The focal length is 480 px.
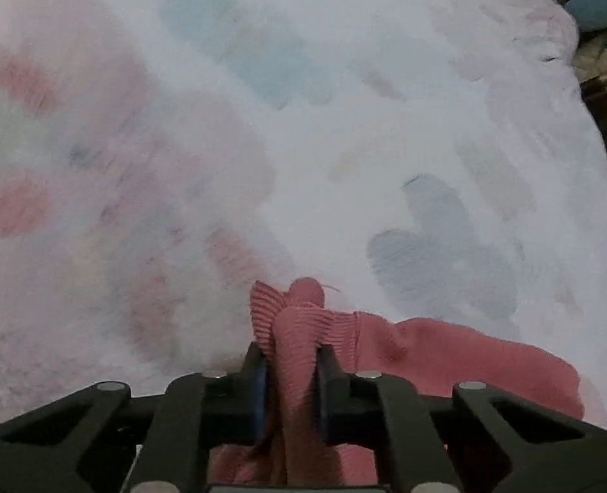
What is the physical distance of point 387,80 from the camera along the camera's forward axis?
0.46 meters

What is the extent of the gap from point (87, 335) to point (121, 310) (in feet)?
0.06

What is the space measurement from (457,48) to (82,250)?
71.1 centimetres

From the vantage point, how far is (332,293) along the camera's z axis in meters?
0.27

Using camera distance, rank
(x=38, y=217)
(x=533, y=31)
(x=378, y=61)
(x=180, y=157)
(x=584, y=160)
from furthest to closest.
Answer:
(x=533, y=31), (x=584, y=160), (x=378, y=61), (x=180, y=157), (x=38, y=217)

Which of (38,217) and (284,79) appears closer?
(38,217)

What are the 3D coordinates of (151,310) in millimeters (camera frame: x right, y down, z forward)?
(-62, 27, 187)

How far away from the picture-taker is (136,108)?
8.96 inches

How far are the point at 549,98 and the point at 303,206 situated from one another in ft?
3.25

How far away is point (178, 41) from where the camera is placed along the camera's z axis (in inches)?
11.49

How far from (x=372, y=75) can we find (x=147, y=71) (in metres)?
0.27

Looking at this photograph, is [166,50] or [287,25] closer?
[166,50]

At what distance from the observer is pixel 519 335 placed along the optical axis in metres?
0.38

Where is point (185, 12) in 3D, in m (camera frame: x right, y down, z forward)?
(-0.087, -0.173, 0.314)

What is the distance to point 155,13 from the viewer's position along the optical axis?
29.0cm

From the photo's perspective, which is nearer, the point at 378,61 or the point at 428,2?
the point at 378,61

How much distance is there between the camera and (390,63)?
49.4cm

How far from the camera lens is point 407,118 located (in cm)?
44.4

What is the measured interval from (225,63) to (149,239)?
0.557 ft

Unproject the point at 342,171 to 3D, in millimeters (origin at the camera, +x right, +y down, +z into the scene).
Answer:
(28, -54, 338)

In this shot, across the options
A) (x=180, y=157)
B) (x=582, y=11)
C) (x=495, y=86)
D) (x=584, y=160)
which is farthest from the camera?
(x=582, y=11)

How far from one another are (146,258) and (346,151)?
0.659 feet

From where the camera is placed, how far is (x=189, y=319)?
198mm
